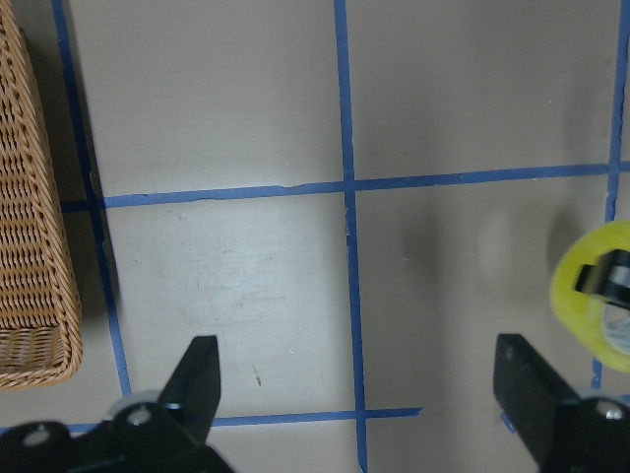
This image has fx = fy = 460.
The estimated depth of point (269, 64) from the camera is 399 mm.
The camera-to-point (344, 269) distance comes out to 440 mm.
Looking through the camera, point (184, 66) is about 400 mm away.
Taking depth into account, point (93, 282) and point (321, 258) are 223 mm apart.
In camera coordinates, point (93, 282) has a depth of 446 mm.
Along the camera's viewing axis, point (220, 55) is 398 mm out.
